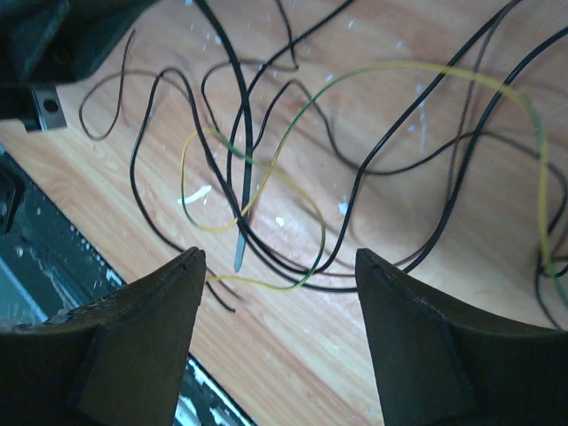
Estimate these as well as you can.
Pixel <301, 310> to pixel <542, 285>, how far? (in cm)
The distance is about 12.9 centimeters.
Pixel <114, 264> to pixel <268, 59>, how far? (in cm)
The distance is about 21.8 centimeters.
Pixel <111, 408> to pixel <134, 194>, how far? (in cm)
The distance is about 22.9 centimeters.
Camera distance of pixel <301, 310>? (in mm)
Somewhere near 221 millimeters.
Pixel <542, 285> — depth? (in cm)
Somewhere near 16.0 centimeters.
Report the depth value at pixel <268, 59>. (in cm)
I'd estimate 21.1 centimeters.
